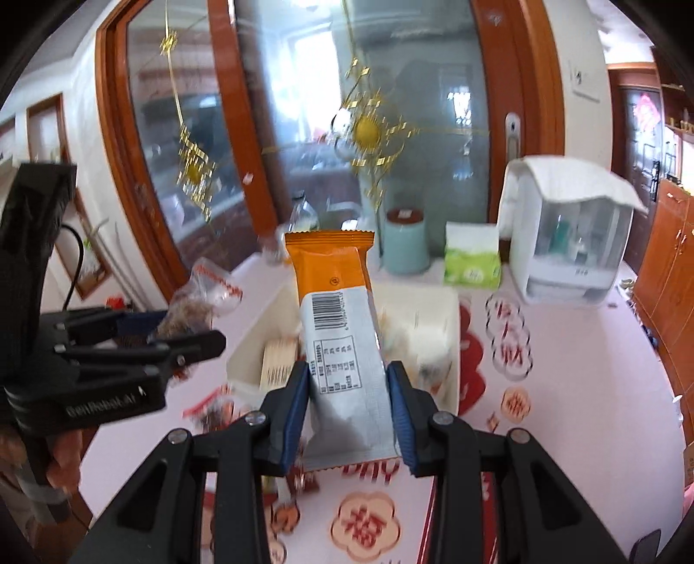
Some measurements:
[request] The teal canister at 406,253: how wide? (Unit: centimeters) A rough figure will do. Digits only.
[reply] 10
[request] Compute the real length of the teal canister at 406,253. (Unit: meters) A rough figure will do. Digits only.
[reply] 0.15
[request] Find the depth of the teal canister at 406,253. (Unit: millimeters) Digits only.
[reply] 577
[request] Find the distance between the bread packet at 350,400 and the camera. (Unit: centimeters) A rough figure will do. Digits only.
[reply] 10
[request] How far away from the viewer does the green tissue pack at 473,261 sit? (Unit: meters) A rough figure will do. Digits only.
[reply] 0.51
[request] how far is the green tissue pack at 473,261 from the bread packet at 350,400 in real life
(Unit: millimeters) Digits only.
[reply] 503
